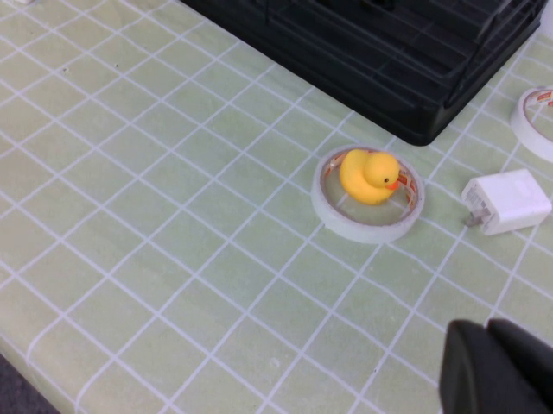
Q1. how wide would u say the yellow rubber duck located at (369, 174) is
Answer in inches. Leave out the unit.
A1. 1.7

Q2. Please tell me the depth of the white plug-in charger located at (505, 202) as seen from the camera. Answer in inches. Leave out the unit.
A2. 15.6

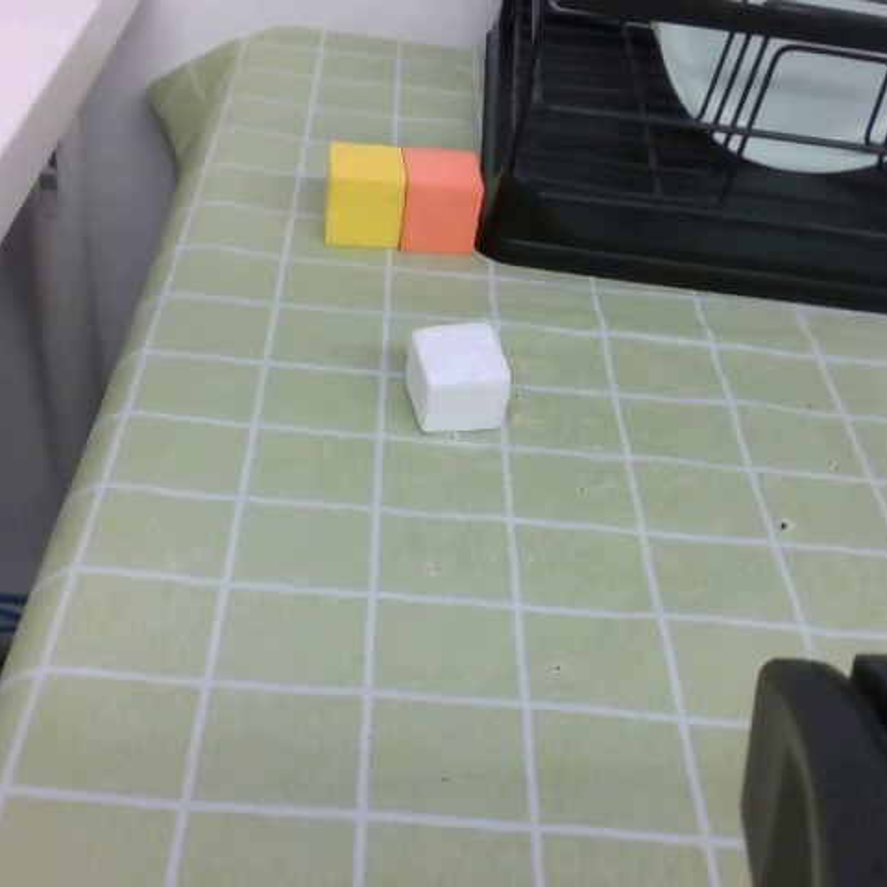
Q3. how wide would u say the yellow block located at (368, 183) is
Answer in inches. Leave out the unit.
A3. 1.4

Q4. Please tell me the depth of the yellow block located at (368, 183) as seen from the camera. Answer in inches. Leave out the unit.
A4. 20.7

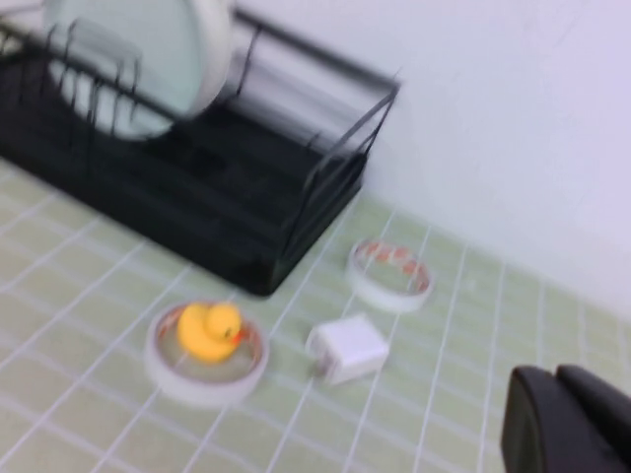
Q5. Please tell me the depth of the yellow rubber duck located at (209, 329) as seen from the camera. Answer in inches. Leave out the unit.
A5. 16.3

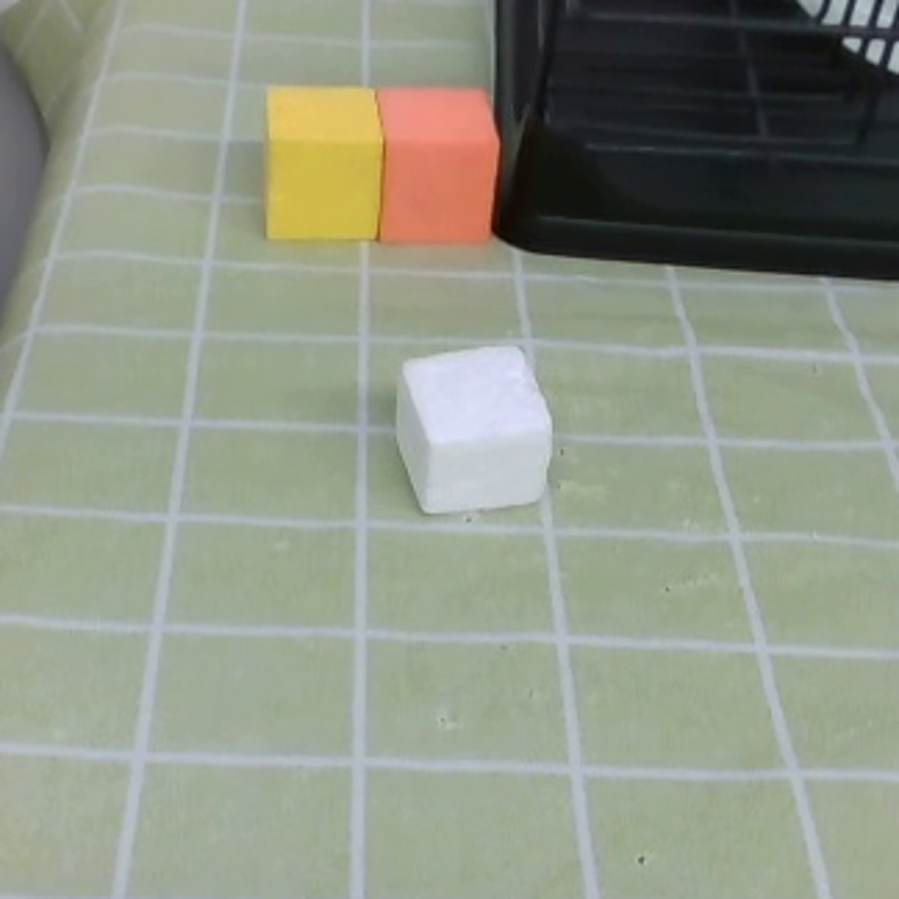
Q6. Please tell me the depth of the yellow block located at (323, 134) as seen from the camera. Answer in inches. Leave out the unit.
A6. 20.8

